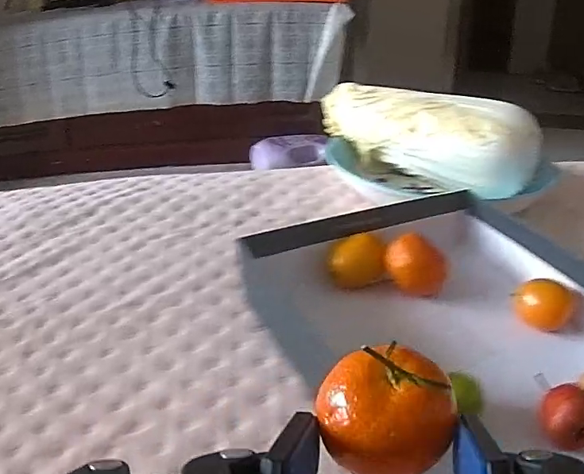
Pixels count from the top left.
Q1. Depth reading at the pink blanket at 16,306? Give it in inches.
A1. 14.3 inches.

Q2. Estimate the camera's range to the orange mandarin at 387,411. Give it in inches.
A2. 5.5 inches.

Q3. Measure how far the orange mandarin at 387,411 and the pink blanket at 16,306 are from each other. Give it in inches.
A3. 12.0 inches.

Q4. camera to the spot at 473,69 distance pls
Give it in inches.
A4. 125.4 inches.

